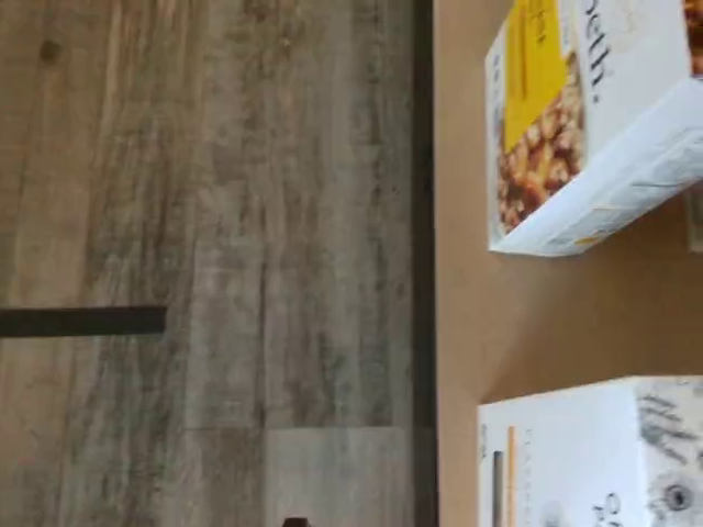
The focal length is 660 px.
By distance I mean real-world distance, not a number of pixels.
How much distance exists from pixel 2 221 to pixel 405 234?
27.4 cm

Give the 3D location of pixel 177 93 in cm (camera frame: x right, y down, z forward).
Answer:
(-13.3, -13.2, 48.3)

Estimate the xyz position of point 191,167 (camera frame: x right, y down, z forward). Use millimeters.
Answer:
(-120, -77, 470)

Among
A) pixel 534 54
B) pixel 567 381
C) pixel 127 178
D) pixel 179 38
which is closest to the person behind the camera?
pixel 534 54

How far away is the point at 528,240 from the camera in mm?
376

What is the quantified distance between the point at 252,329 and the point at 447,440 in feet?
0.503

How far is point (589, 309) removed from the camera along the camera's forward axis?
15.67 inches

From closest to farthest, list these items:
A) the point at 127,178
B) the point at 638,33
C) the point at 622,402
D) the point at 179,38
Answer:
1. the point at 622,402
2. the point at 638,33
3. the point at 127,178
4. the point at 179,38

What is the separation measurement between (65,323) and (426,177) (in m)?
0.267

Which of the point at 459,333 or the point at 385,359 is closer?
the point at 459,333

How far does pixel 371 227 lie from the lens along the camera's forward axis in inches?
18.68

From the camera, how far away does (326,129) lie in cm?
48.9

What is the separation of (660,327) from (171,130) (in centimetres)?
35.1

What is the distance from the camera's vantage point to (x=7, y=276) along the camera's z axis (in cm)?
43.9

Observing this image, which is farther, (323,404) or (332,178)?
(332,178)

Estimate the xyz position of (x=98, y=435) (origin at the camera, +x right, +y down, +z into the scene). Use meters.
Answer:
(-0.165, 0.101, 0.420)

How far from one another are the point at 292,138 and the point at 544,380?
0.804 feet

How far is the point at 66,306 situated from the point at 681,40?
0.384 meters

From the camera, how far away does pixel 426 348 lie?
0.455 meters

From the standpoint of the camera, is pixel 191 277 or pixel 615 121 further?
pixel 191 277

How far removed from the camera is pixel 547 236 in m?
0.362

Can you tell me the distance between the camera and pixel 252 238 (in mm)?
462

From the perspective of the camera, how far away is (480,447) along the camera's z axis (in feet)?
1.195
